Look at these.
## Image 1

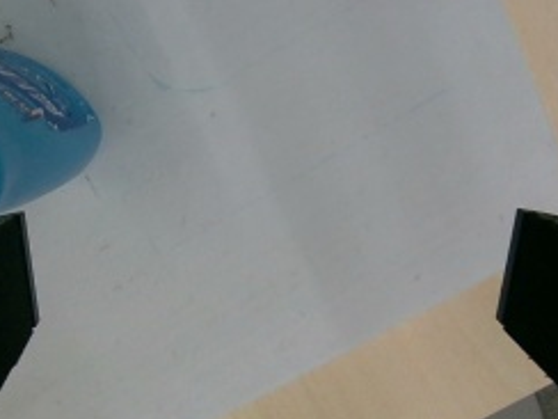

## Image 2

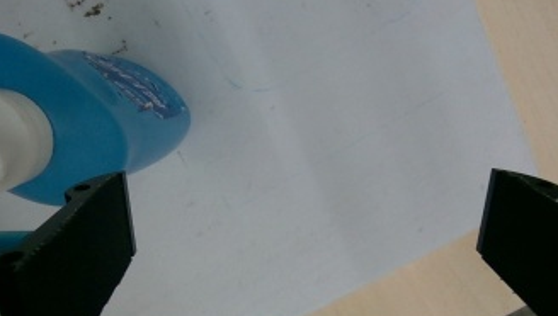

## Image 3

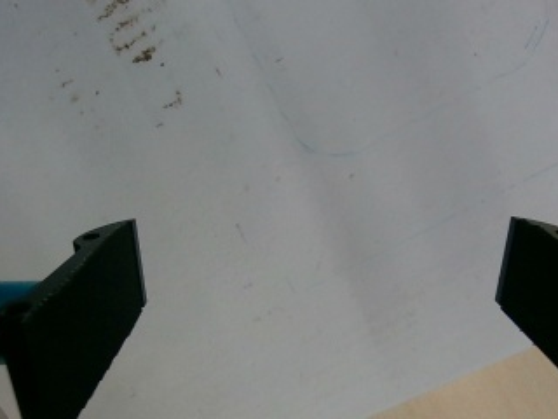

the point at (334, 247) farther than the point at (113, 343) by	18.6 cm
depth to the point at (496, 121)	25.1 cm
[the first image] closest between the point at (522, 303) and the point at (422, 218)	The point at (522, 303)
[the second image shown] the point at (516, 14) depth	32.6 cm
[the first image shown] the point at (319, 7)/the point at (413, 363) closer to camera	The point at (319, 7)
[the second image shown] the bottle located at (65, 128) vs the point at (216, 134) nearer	The bottle located at (65, 128)
